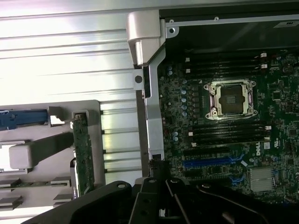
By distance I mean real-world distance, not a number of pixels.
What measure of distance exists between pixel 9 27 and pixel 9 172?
28.6 centimetres

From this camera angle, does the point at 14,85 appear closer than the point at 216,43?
No

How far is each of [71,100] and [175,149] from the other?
0.747 feet

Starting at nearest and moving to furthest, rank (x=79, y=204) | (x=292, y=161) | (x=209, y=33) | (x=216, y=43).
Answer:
(x=79, y=204) < (x=209, y=33) < (x=216, y=43) < (x=292, y=161)

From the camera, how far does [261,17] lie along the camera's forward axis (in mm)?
202

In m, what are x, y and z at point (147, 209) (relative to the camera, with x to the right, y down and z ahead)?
(-0.001, 0.040, 0.078)

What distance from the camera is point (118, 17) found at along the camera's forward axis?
1.179ft

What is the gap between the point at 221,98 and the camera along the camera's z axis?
35.0 centimetres

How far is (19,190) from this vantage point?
363 millimetres

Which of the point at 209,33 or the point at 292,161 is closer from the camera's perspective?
the point at 209,33

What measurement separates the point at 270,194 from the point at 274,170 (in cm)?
4.8

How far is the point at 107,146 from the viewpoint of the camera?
14.58 inches

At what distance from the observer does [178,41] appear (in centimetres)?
28.2

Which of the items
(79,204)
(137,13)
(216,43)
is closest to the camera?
(79,204)

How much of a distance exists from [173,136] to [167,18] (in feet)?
0.702

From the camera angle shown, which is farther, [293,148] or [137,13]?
[293,148]

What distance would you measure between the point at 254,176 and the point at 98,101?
0.336m

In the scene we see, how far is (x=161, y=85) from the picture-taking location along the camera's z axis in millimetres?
350

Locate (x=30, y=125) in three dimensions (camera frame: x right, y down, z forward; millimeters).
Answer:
(-188, 18, 290)

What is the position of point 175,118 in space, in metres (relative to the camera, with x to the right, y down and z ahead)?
(0.051, 0.008, 0.352)

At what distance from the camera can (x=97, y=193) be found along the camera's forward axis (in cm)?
9.3

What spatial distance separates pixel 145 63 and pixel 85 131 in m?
0.180

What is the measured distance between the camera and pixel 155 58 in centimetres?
21.5
